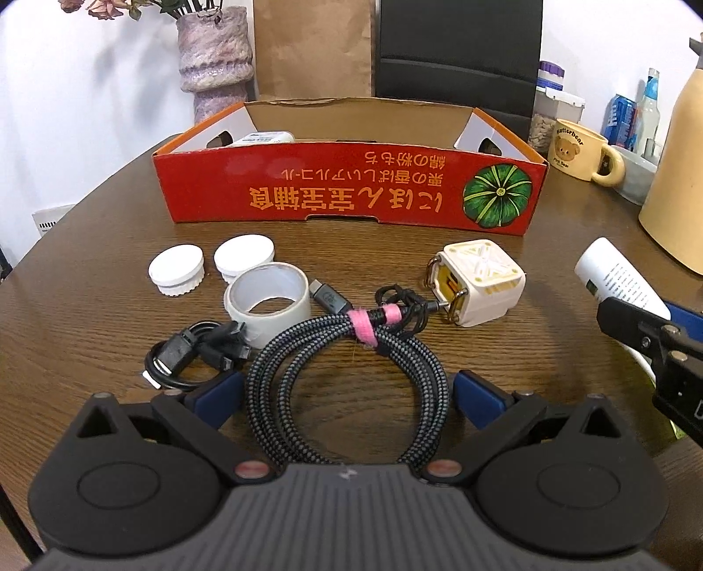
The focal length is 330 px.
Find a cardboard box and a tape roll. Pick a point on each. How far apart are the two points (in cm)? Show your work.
Cardboard box: pixel (391, 161), depth ≈ 22.5 cm
Tape roll: pixel (269, 280), depth ≈ 19.1 cm
Difference across the image ≈ 11.8 cm
Depth difference = 22.5 − 19.1 = 3.4 cm
Straight-line distance = √(difference across the image² + depth difference²) = √(11.8² + 3.4²) = 12.3 cm
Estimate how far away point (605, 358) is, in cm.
16.3
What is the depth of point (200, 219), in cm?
27.3
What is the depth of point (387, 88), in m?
0.433
